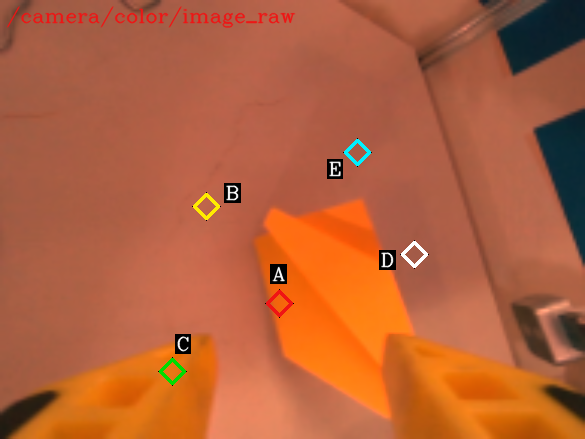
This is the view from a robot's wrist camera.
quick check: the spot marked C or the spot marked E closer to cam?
the spot marked C
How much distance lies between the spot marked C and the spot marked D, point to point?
about 18.0 in
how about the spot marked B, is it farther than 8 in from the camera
yes
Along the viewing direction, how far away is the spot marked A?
about 11.5 in
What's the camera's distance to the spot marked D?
about 19.2 in
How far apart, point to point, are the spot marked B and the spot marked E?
about 9.6 in
